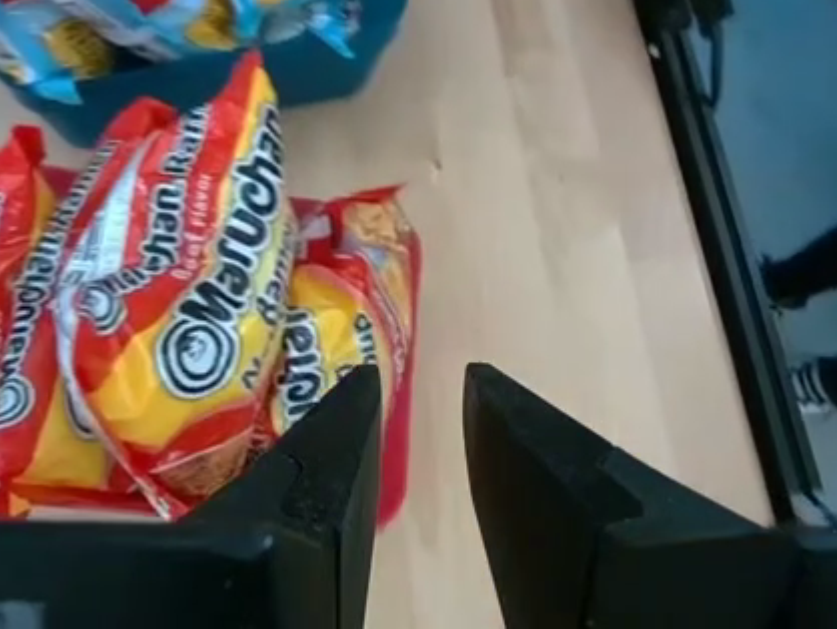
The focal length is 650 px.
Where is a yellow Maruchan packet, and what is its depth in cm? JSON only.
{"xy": [173, 311], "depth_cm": 16.6}
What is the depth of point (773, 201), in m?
1.380
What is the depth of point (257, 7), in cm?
26.4
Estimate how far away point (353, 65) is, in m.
0.324
